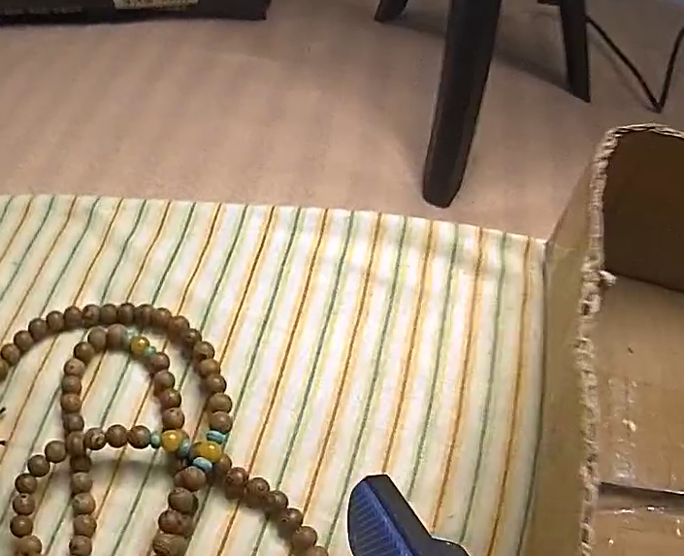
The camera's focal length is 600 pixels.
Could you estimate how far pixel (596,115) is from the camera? 27.3 centimetres.
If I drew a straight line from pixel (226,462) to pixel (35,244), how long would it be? 11.3 centimetres.
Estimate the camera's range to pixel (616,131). 16.1 centimetres.
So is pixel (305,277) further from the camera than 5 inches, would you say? Yes.
